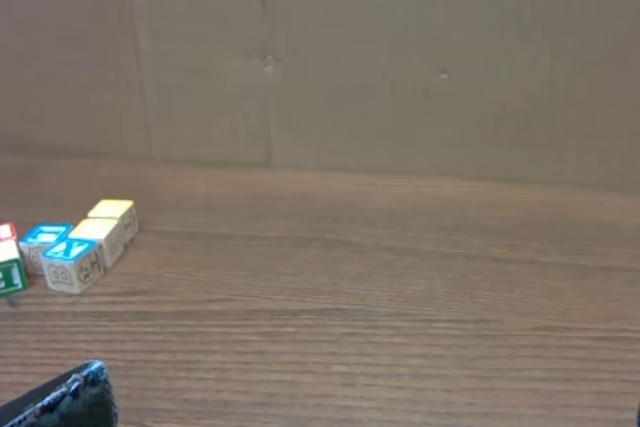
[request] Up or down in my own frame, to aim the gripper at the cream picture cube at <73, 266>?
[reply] It's down.
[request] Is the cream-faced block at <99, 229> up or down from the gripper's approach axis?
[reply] Move the gripper down.
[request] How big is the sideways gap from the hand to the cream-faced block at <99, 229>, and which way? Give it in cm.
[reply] It's 22.5 cm to the left.
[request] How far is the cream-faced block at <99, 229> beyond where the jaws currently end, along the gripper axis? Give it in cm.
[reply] It's 31.7 cm.
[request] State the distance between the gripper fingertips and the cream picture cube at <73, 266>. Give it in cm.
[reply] My estimate: 38.3 cm.
